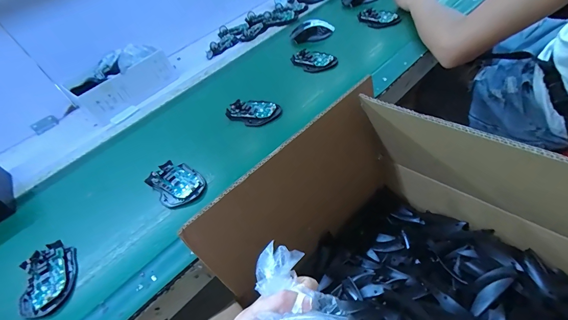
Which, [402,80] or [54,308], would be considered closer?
[54,308]

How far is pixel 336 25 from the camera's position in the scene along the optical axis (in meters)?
0.805

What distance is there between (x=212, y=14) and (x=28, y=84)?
0.610 meters

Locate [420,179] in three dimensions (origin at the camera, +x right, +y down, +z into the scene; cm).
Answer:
(24.5, 3.5, 51.8)

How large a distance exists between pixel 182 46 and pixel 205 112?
47.5 centimetres

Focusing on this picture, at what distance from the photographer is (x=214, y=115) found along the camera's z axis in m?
0.653

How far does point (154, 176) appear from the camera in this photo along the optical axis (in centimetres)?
50.2

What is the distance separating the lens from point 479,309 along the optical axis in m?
0.394

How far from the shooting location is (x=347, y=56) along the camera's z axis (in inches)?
25.18

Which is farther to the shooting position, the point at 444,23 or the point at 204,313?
the point at 444,23

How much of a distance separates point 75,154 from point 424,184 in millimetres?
784

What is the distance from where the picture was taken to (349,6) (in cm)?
82.5

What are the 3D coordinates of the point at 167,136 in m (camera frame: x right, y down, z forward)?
(-0.266, -0.053, 0.661)

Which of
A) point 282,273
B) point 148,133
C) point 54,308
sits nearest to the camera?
point 282,273

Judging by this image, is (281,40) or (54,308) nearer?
(54,308)

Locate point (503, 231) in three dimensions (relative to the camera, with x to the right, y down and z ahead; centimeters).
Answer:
(33.9, 11.0, 44.7)

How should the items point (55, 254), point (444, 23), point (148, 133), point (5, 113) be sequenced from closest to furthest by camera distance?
point (55, 254) → point (444, 23) → point (148, 133) → point (5, 113)

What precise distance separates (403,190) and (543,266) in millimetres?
221

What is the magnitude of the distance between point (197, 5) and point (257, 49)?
0.306m

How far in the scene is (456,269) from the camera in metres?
0.454

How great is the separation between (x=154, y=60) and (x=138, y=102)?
0.131m

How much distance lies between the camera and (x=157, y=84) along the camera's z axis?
2.629 feet

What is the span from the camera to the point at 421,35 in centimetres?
60.0
